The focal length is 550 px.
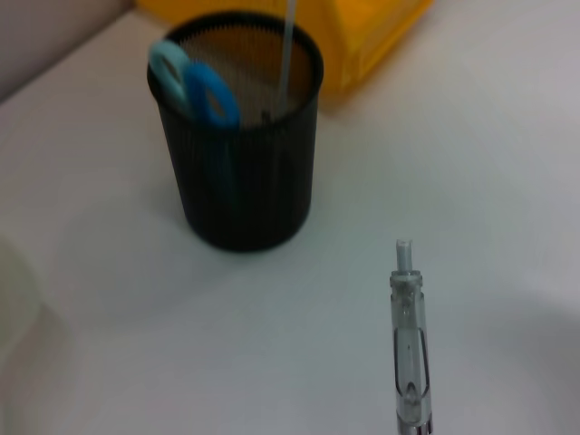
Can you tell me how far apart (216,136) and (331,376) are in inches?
5.33

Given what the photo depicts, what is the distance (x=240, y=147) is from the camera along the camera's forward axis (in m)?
0.250

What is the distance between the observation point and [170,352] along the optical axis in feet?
0.953

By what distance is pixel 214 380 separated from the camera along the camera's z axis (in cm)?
28.2

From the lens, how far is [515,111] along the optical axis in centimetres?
39.1

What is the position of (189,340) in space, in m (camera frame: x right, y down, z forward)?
(-0.050, 0.064, 0.295)

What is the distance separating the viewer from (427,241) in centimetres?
33.0

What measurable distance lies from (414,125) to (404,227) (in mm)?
86

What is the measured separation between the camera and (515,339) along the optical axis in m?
0.296

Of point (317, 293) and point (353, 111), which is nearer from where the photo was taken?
point (317, 293)

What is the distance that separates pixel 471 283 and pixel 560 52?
22.6 centimetres

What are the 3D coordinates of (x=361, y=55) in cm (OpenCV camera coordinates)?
(4.8, -10.2, 34.6)

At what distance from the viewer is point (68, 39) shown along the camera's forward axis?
42.2cm

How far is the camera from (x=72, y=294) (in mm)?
310

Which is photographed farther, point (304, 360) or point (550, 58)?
point (550, 58)

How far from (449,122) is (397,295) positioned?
5.66 inches

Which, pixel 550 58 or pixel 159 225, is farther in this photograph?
pixel 550 58

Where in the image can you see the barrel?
[410, 345]
